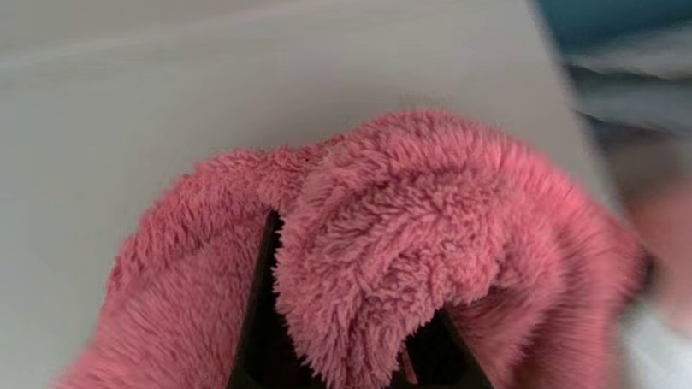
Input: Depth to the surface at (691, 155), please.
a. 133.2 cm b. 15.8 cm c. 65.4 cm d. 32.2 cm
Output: b
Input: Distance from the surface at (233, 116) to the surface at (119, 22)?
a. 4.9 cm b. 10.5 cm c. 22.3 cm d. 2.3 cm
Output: a
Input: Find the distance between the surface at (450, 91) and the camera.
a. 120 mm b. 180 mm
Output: b
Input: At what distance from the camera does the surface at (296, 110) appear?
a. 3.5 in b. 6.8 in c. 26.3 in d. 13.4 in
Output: b
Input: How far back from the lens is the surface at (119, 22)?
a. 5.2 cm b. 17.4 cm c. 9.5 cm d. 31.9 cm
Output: b
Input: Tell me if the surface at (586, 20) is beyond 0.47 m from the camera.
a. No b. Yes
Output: a
